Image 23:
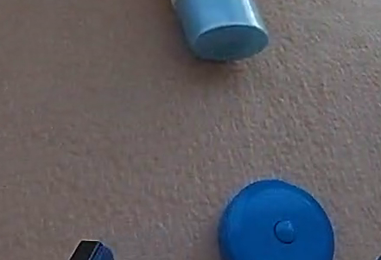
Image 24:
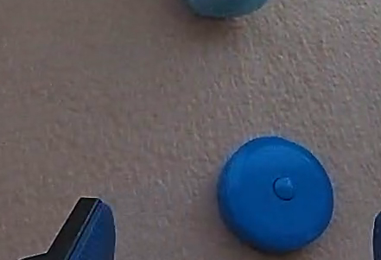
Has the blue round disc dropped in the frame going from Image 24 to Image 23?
yes

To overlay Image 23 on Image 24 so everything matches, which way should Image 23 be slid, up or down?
up

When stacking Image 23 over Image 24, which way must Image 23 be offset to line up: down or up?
up

